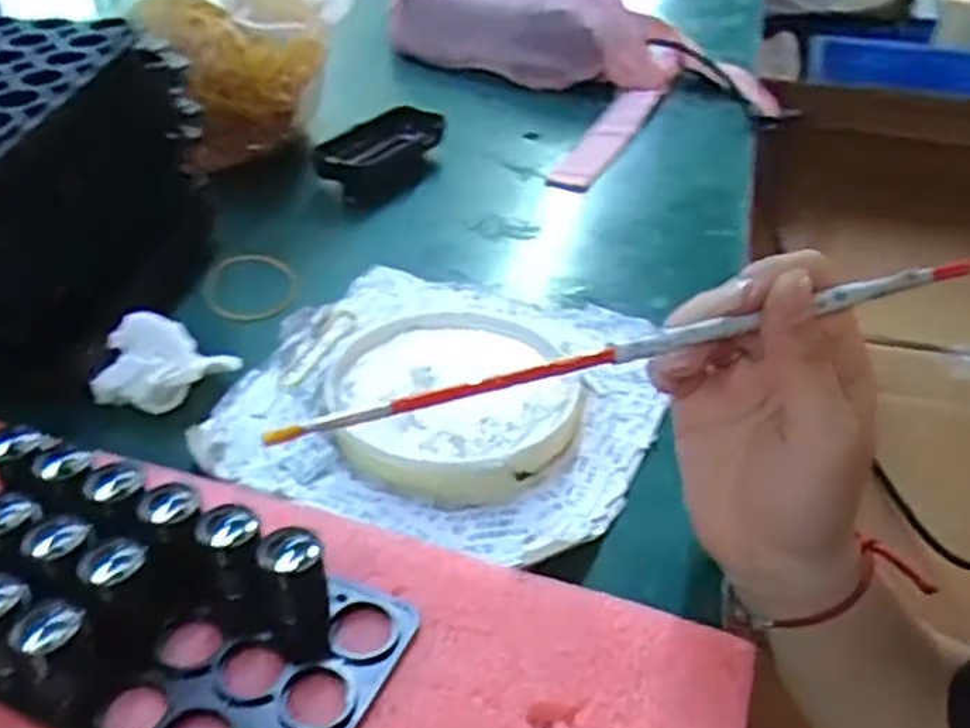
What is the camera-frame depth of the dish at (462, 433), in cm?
42.2
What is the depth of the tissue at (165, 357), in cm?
43.1
